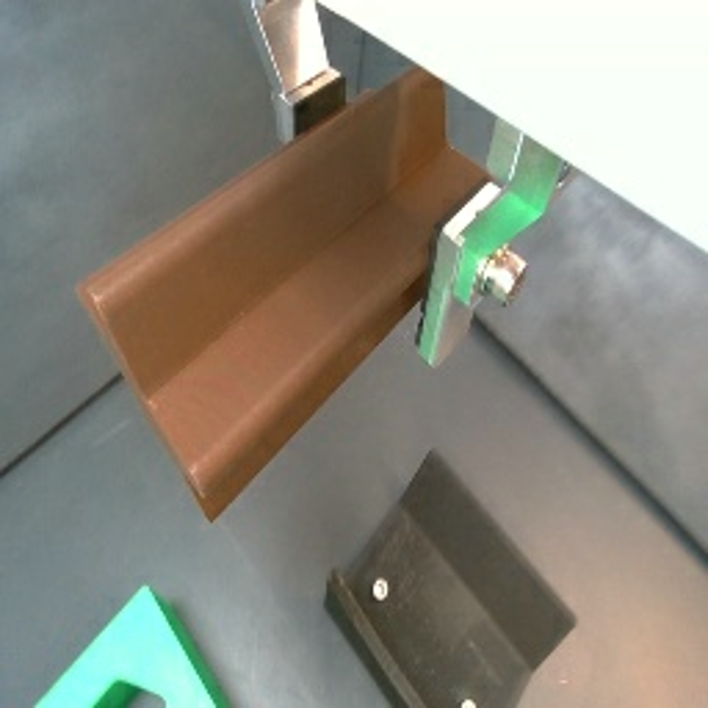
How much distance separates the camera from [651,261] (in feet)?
1.08

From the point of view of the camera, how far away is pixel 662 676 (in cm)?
29.1

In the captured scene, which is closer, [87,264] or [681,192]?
[681,192]

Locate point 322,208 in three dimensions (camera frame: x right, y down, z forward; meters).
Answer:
(-0.006, -0.031, 0.119)

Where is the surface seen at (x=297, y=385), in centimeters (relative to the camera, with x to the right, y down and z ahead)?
(-1.1, 0.5, 10.3)

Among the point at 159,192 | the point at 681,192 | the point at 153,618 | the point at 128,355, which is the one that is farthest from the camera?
the point at 159,192

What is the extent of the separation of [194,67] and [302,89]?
265mm

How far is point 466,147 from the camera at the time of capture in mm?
391

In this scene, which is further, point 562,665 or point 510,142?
point 562,665

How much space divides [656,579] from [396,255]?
1.068ft

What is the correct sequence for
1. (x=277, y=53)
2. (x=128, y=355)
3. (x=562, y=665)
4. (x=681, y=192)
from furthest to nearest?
(x=562, y=665), (x=277, y=53), (x=128, y=355), (x=681, y=192)

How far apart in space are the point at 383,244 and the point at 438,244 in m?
0.02

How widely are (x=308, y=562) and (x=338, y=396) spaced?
102 millimetres

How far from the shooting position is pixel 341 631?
0.29m

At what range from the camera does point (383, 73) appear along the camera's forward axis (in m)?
0.42

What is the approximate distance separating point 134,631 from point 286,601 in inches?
3.79

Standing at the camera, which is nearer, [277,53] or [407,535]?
[277,53]

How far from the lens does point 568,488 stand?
34.1 cm

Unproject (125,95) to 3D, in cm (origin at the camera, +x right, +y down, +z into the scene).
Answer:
(-16.7, -14.9, 32.6)

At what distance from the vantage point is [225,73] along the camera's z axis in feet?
1.19

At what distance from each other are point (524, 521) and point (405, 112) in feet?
0.91

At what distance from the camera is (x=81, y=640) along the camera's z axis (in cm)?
27.6

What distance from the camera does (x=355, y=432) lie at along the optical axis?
348 millimetres
